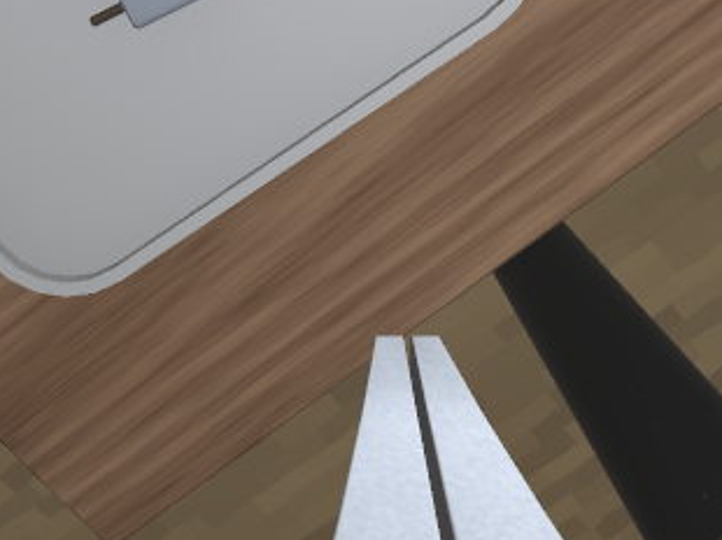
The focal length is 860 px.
Measured left/right from the fingertips, the spot at pixel (588, 185) sits 109 millimetres right.
The remaining forward travel before the fingers are even with the spot at pixel (588, 185) is 269 millimetres.
